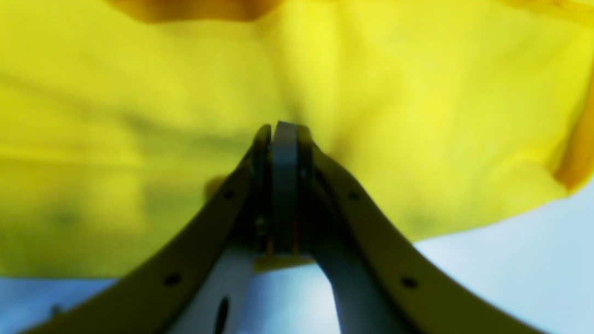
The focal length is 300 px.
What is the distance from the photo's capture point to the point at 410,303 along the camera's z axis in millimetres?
53

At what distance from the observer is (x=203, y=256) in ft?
0.207

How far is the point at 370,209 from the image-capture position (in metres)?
0.079

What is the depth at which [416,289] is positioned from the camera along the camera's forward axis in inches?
2.21

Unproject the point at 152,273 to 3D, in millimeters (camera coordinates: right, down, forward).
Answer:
(-29, 21, 58)

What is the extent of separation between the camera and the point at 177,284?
0.057 metres

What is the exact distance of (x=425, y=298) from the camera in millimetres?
54

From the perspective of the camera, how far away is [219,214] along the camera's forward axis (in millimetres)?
77

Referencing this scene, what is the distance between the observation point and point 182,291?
54 mm

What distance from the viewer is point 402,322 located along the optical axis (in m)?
0.051
